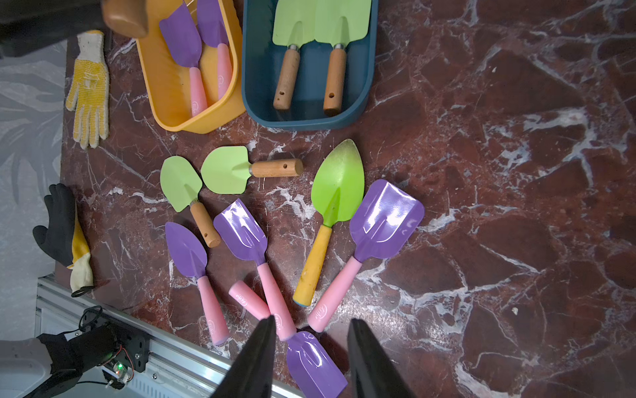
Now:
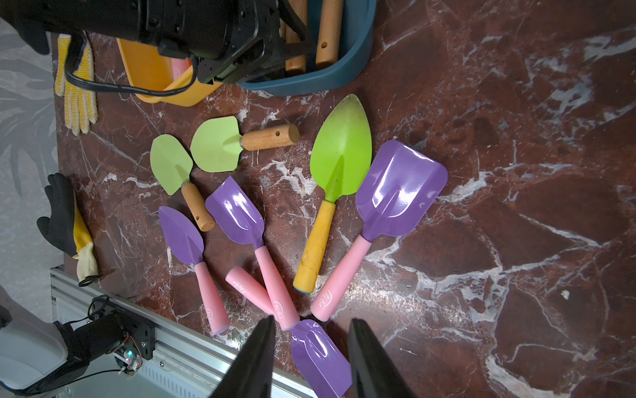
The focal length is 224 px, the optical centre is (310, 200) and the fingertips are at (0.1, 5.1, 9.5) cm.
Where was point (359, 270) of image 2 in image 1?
[350, 286]
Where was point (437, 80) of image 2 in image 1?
[417, 133]
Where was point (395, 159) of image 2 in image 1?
[383, 194]
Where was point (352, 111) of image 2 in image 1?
[349, 152]
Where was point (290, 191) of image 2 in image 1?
[292, 215]
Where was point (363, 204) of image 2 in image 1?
[356, 230]
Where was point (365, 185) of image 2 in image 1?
[358, 214]
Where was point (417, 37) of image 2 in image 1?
[402, 98]
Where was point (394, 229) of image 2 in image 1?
[381, 252]
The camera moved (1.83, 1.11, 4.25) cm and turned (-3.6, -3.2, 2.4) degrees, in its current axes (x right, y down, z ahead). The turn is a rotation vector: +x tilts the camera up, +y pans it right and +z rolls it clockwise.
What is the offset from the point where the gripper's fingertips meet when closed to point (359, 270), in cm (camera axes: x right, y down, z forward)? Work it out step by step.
Match in image 1: (350, 286)
Lens distortion: small
Corrected for the turn = (350, 286) rotated by (3.6, 3.2, -2.4) degrees = (365, 269)
Shift in x = 365 - 359 = 6 px, too small to triangulate
Depth by eye ≈ 26.8 cm
Right of the camera ≈ 5.8 cm
Down from the camera ≈ 7.8 cm
Offset = (right, down, depth) - fingertips = (5.8, 7.8, 26.8) - (0.1, 5.1, 9.5) = (5.7, 2.7, 17.3) cm
Between the fingers? no
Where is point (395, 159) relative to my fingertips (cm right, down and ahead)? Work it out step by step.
Match in image 1: (383, 194)
Lens distortion: small, but non-square pixels can throw off triangulation
Depth by eye ≈ 22.5 cm
Right of the camera ≈ 8.5 cm
Down from the camera ≈ -3.8 cm
Offset = (right, down, depth) - fingertips = (8.5, -3.8, 22.5) - (0.1, 5.1, 9.5) = (8.4, -8.9, 13.0) cm
Between the fingers? no
